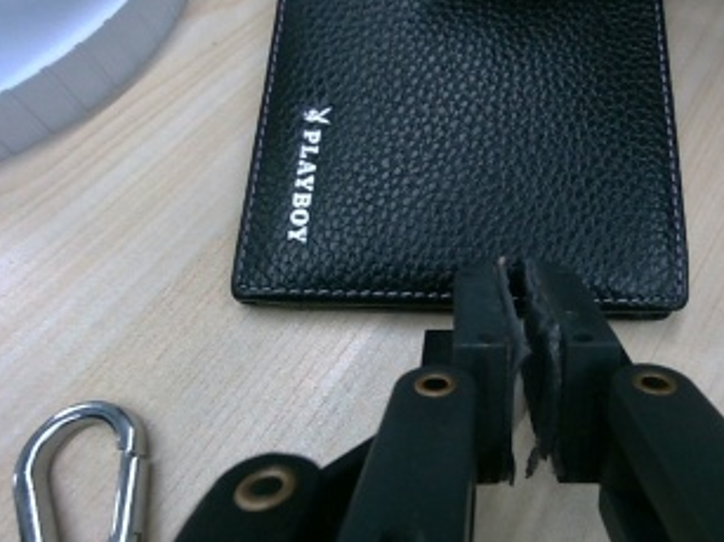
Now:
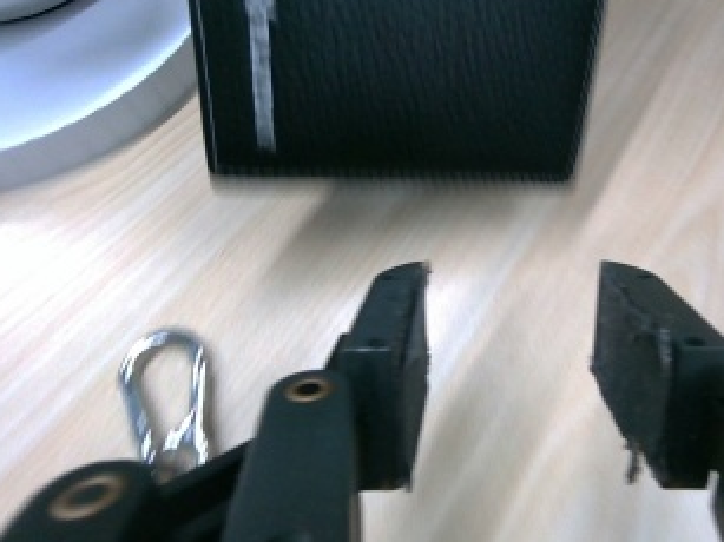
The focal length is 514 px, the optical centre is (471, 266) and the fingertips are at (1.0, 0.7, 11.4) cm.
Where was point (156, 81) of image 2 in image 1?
[94, 48]
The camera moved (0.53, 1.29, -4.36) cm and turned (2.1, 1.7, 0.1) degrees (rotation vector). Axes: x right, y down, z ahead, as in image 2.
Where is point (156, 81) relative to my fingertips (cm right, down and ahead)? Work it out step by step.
In image 1: (94, 48)
Lens distortion: small
Without the rotation = (94, 48) rotated by (-2.1, -1.7, -0.1) degrees = (76, 66)
Disparity in x = 76 - 156 = -80 px
Pixels from centre = 76 - 471 = -395 px
Depth = (focal length · move right - pixels from centre · move ahead) / disparity = (514 · 0.53 - (-395) · (-4.36)) / (-80) = (272.42 - 1722.2) / (-80) = -1449.78 / (-80) = 18.1 cm
Right of the camera = (x - centre x) · depth / focal length = (156 - 471) · 18.1 / 514 = -11.1 cm
Down from the camera = (y - centre y) · depth / focal length = (81 - 266) · 18.1 / 514 = -6.5 cm
Offset = (right, down, depth) - fingertips = (-11.1, -6.5, 18.1) - (1.0, 0.7, 11.4) = (-12.1, -7.2, 6.7) cm
Between the fingers? no
